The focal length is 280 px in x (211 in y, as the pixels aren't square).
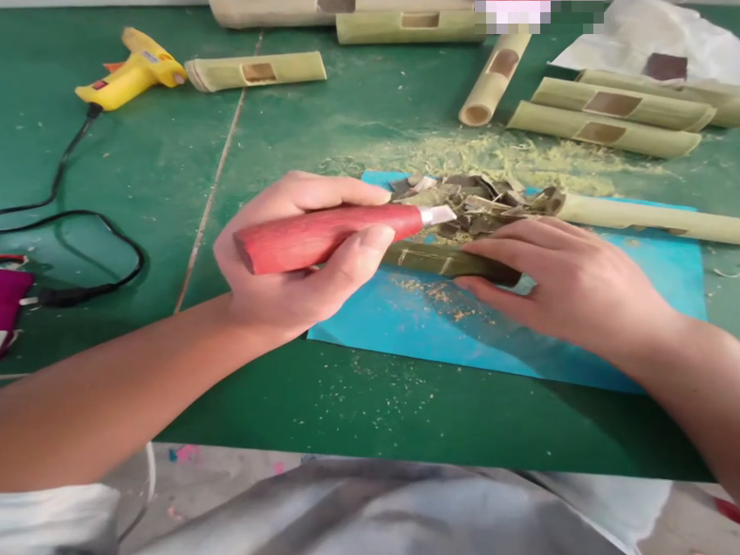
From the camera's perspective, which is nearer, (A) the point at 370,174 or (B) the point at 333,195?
(B) the point at 333,195

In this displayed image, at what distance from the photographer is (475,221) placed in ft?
0.77

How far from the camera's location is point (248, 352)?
0.583 feet

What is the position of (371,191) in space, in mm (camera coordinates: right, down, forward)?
(1, -53, 130)

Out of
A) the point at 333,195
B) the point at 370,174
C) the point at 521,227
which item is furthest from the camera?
the point at 370,174

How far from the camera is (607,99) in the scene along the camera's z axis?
0.24 meters

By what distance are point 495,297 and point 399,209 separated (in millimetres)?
109

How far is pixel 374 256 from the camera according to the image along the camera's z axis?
0.12 meters

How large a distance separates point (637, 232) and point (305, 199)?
0.928 feet

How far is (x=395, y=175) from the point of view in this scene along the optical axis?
0.26 metres

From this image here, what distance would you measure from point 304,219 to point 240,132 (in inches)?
10.26

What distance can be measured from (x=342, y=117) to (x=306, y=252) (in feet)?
0.88

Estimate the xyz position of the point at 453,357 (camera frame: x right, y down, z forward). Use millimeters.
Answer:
(63, 80, 217)

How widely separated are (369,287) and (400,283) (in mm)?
26

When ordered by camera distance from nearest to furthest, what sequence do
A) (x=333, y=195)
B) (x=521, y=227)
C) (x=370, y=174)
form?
(x=333, y=195), (x=521, y=227), (x=370, y=174)

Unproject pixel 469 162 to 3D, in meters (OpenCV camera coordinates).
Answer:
(0.095, -0.145, 0.262)

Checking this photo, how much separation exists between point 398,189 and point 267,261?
187 millimetres

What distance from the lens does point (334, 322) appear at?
0.746 ft

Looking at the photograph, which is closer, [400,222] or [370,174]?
[400,222]

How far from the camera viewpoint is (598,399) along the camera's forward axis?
0.690ft

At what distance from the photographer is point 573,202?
0.22m

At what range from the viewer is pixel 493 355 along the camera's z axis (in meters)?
0.22
